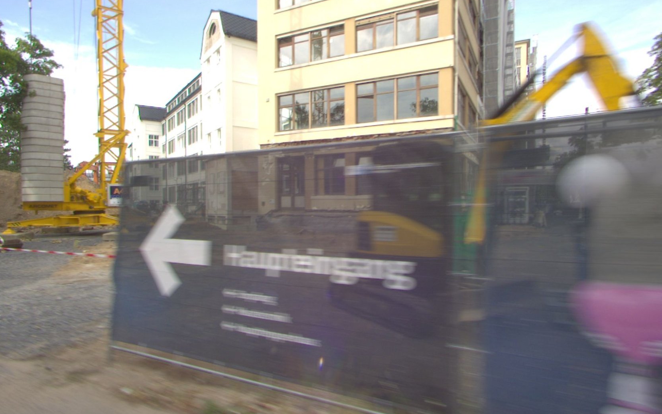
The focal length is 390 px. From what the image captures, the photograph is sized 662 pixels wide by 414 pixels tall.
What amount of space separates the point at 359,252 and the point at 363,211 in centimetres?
28

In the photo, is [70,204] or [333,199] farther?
[70,204]

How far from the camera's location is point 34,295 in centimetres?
706

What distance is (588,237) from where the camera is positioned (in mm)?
2088

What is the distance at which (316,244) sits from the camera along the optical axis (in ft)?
9.48

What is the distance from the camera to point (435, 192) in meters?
2.54

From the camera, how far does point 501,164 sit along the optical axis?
234 centimetres

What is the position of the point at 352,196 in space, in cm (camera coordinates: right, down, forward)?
(15, -7, 282)

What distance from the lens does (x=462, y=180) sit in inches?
96.2

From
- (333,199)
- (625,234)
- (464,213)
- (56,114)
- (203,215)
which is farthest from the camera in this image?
(56,114)

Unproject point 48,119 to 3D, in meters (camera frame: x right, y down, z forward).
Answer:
(-11.78, -3.49, 16.36)

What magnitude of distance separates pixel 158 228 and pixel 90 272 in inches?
286

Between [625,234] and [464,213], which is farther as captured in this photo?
[464,213]

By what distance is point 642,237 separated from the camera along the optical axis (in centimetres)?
199

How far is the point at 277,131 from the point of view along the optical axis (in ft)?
88.5

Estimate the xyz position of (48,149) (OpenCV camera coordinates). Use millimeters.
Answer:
(-11769, -2318, 16372)

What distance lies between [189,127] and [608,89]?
208 feet

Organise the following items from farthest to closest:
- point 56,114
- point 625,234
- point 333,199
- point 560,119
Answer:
1. point 56,114
2. point 333,199
3. point 560,119
4. point 625,234

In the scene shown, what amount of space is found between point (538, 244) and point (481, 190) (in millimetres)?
430

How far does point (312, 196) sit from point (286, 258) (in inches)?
20.0

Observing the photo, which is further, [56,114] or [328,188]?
[56,114]

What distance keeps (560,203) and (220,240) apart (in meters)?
2.51

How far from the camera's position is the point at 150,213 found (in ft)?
12.5
